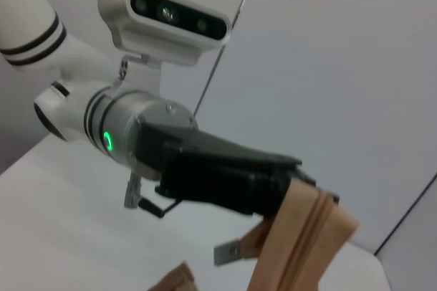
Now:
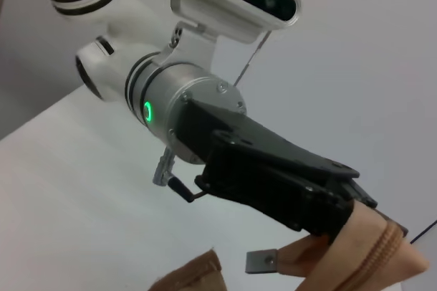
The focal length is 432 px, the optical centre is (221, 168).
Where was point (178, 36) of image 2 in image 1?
[125, 69]
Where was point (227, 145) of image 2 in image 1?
[176, 152]
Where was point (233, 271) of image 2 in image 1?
[218, 289]
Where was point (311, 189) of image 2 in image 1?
[253, 177]
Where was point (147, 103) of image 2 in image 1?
[106, 134]
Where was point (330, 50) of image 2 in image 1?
[278, 67]
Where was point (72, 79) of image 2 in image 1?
[34, 131]
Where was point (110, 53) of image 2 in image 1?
[66, 95]
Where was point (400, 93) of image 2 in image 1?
[349, 97]
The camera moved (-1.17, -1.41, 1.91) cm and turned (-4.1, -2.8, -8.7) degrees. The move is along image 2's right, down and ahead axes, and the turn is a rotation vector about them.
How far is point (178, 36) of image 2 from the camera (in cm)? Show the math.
Match in image 1: (125, 69)
Lens distortion: small
Corrected for the turn = (125, 69) rotated by (4.1, 2.8, 8.7) degrees = (164, 25)
Shift in x = 164 − 178 = -14 px
Pixels from centre = 164 − 221 = -57 px
Depth = (focal length × move right − pixels from centre × move ahead) ÷ shift = (432 × (-1.17) − (-57) × 1.91) ÷ (-14) = (-505.44 − (-108.87)) ÷ (-14) = -396.57 ÷ (-14) = 28.3 cm
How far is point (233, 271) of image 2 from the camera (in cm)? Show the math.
Match in image 1: (218, 289)
Lens distortion: small
Corrected for the turn = (218, 289) rotated by (4.1, 2.8, 8.7) degrees = (223, 256)
Shift in y = 256 − 271 = -15 px
Pixels from centre = 256 − 168 = 88 px
Depth = (focal length × move down − pixels from centre × move ahead) ÷ shift = (432 × (-1.41) − 88 × 1.91) ÷ (-15) = (-609.12 − 168.08) ÷ (-15) = -777.2 ÷ (-15) = 51.8 cm
